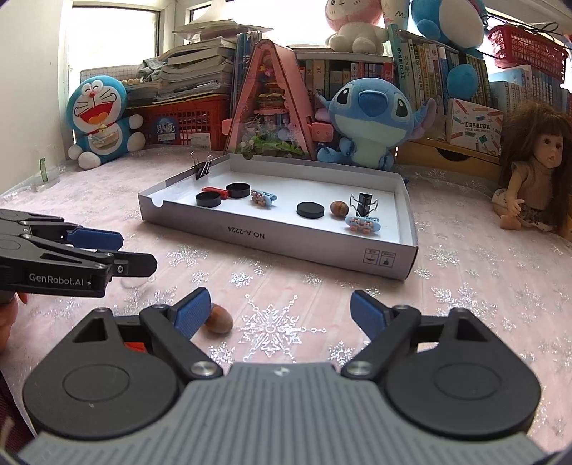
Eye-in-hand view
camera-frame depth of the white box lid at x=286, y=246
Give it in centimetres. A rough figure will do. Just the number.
24

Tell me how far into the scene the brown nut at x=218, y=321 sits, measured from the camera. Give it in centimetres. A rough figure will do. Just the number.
16

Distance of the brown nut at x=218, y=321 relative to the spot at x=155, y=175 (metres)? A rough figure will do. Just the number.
0.39

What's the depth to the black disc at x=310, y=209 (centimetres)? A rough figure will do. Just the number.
32

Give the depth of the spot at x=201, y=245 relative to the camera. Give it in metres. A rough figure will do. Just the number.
0.26

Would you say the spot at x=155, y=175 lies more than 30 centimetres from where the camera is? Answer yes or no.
yes

